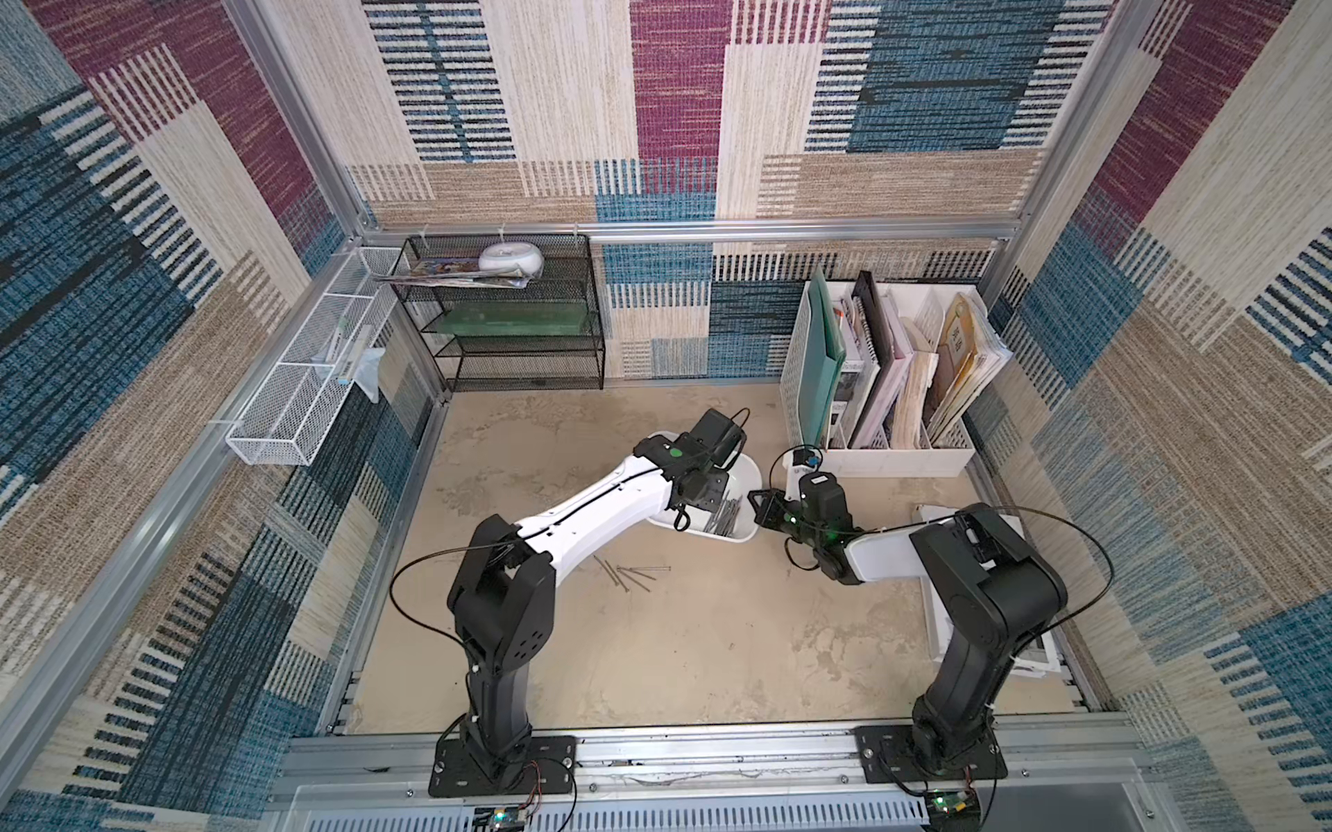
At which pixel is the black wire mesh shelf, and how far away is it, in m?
(494, 313), 1.089 m
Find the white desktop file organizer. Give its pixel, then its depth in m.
(880, 380), 0.869 m
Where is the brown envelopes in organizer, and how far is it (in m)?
(972, 355), 0.907 m
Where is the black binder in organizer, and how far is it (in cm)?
(865, 292), 94.3 cm
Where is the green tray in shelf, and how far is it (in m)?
(517, 320), 0.963 m
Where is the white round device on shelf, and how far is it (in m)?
(522, 257), 0.899 m
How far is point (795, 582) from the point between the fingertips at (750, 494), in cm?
17.2
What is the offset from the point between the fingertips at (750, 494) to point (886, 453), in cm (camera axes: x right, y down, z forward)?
25.9, -7.6, 1.3
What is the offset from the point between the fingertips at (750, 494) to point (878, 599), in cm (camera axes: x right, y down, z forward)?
21.1, 17.2, -7.3
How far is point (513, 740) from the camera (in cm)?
63.3
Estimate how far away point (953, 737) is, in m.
0.639
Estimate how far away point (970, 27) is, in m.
0.739
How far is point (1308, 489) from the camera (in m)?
0.549
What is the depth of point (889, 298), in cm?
99.5
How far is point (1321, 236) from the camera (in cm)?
53.2
